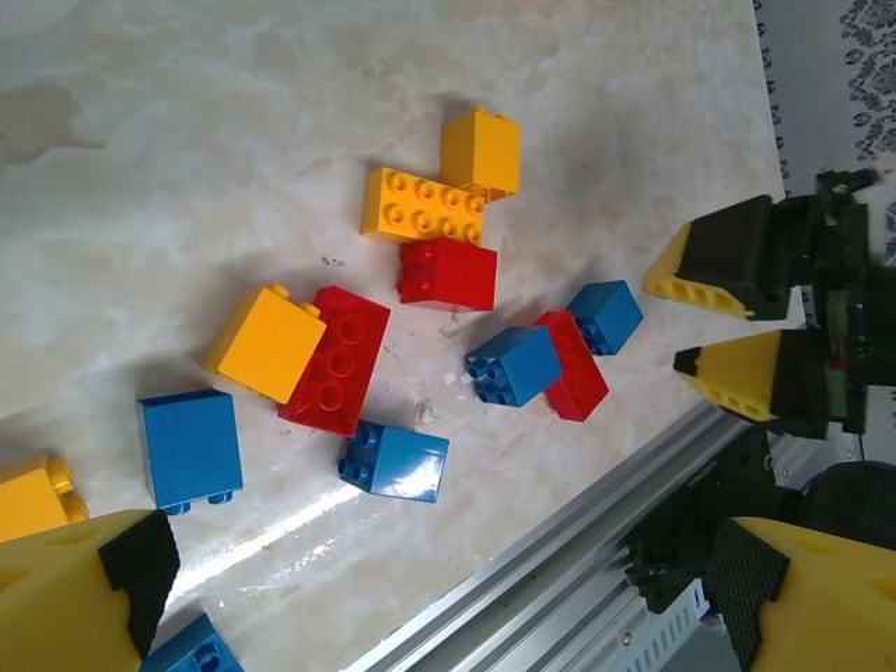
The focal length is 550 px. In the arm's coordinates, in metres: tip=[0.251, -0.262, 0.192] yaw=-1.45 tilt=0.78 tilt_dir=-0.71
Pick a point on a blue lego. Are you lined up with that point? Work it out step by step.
Blue lego: at (188, 430)
Going straight down, the gripper lands at: (219, 440)
Gap right in the picture: about -0.012 m
Gap up in the picture: about 0.004 m
Picture right, in the arm's axes = (cos(yaw), sin(yaw)) = (cos(-1.45), sin(-1.45)) = (0.121, -0.993)
Picture up, in the arm's axes = (-sin(yaw), cos(yaw)) = (0.993, 0.121)
Move = gap right * picture right + gap up * picture up = -0.012 * (0.121, -0.993) + 0.004 * (0.993, 0.121) = (0.003, 0.012) m
Target = tip + move = (0.251, -0.262) + (0.003, 0.012) = (0.254, -0.250) m
Distance to move = sqrt(0.003^2 + 0.012^2) = 0.012 m
Lined up (within 0.02 m)? 0.012 < 0.02, so yes
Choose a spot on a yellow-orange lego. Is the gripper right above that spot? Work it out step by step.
Yellow-orange lego: at (262, 350)
Going straight down, the gripper lands at: (219, 440)
Gap right in the picture: about 0.016 m
Gap up in the picture: about 0.035 m
Picture right, in the arm's axes = (cos(yaw), sin(yaw)) = (cos(-1.45), sin(-1.45)) = (0.121, -0.993)
Picture up, in the arm's axes = (-sin(yaw), cos(yaw)) = (0.993, 0.121)
Move = gap right * picture right + gap up * picture up = 0.016 * (0.121, -0.993) + 0.035 * (0.993, 0.121) = (0.037, -0.012) m
Target = tip + move = (0.251, -0.262) + (0.037, -0.012) = (0.288, -0.274) m
Distance to move = sqrt(0.037^2 + (-0.012)^2) = 0.039 m
Lined up (within 0.02 m)? 0.039 >= 0.02, so no
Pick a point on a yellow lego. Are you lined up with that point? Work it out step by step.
Yellow lego: at (480, 143)
Going straight down, the gripper lands at: (219, 440)
Gap right in the picture: about 0.126 m
Gap up in the picture: about 0.144 m
Picture right, in the arm's axes = (cos(yaw), sin(yaw)) = (cos(-1.45), sin(-1.45)) = (0.121, -0.993)
Picture up, in the arm's axes = (-sin(yaw), cos(yaw)) = (0.993, 0.121)
Move = gap right * picture right + gap up * picture up = 0.126 * (0.121, -0.993) + 0.144 * (0.993, 0.121) = (0.158, -0.108) m
Target = tip + move = (0.251, -0.262) + (0.158, -0.108) = (0.409, -0.370) m
Distance to move = sqrt(0.158^2 + (-0.108)^2) = 0.191 m
Lined up (within 0.02 m)? 0.191 >= 0.02, so no
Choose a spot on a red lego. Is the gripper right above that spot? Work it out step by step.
Red lego: at (325, 402)
Going straight down, the gripper lands at: (219, 440)
Gap right in the picture: about 0.048 m
Gap up in the picture: about 0.012 m
Picture right, in the arm's axes = (cos(yaw), sin(yaw)) = (cos(-1.45), sin(-1.45)) = (0.121, -0.993)
Picture up, in the arm's axes = (-sin(yaw), cos(yaw)) = (0.993, 0.121)
Move = gap right * picture right + gap up * picture up = 0.048 * (0.121, -0.993) + 0.012 * (0.993, 0.121) = (0.018, -0.046) m
Target = tip + move = (0.251, -0.262) + (0.018, -0.046) = (0.269, -0.308) m
Distance to move = sqrt(0.018^2 + (-0.046)^2) = 0.049 m
Lined up (within 0.02 m)? 0.049 >= 0.02, so no
